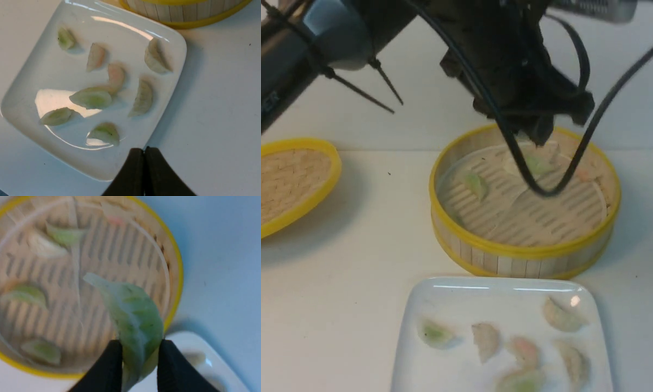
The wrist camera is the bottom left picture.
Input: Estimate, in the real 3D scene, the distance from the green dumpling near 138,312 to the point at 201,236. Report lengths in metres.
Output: Approx. 0.303 m.
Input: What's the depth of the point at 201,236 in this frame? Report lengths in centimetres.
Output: Approx. 37.4 cm.
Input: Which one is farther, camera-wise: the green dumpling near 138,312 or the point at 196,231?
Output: The point at 196,231.
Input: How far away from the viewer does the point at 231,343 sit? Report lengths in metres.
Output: Approx. 0.348 m.
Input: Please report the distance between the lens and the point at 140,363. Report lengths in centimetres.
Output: Approx. 11.0 cm.
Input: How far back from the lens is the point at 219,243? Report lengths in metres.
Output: Approx. 0.374 m.
